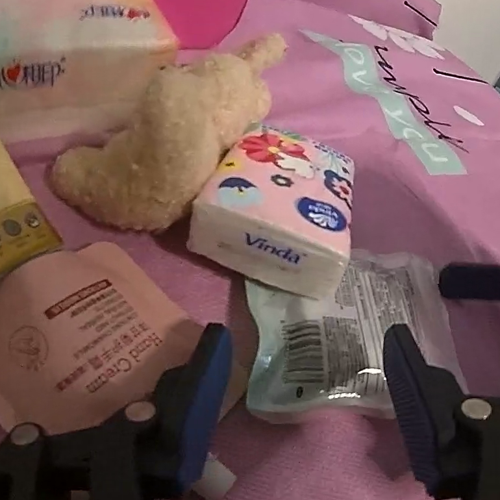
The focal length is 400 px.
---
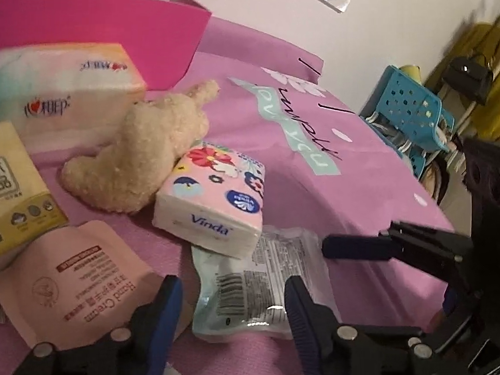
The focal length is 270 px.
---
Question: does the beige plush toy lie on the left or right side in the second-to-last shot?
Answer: left

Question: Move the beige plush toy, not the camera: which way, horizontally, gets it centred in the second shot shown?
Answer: right

